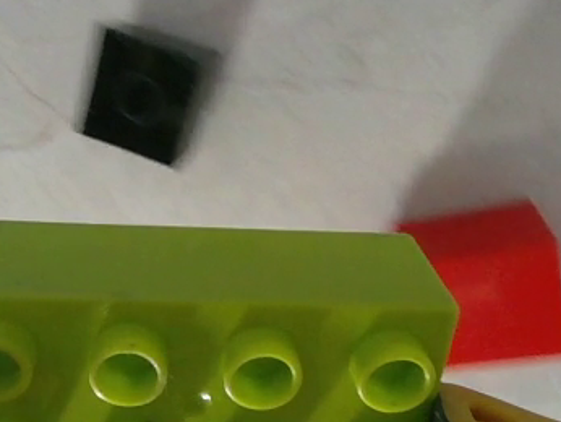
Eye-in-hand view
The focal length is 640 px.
Guess how far the surface at (x=201, y=67) is from the lens. (in centimetres) Roughly is fine. Leave out the unit.
17
The lime green brick seen at (x=193, y=348) and the surface at (x=284, y=138): which is further from the camera?
surface at (x=284, y=138)
What's the additional depth of the surface at (x=211, y=7) compared with the surface at (x=422, y=377)? (in centimetres) Roughly is fine. Leave out the unit.
10
